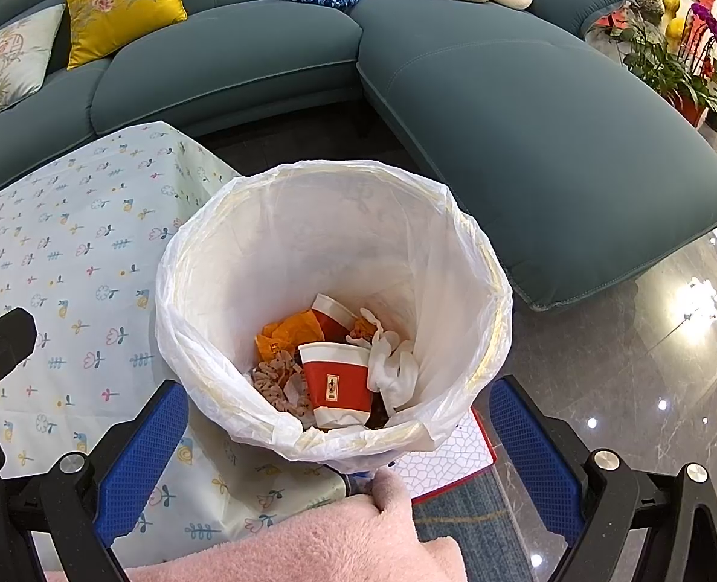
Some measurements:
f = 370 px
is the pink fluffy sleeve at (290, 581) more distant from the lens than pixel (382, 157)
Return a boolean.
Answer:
false
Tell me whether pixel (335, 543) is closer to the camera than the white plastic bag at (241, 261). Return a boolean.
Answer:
true
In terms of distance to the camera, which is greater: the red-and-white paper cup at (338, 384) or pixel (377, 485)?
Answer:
The red-and-white paper cup at (338, 384).
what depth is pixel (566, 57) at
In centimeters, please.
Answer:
Depth: 60.9 cm.
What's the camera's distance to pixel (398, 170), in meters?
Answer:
It's about 0.320 m away.
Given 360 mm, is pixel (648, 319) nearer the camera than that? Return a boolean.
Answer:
false
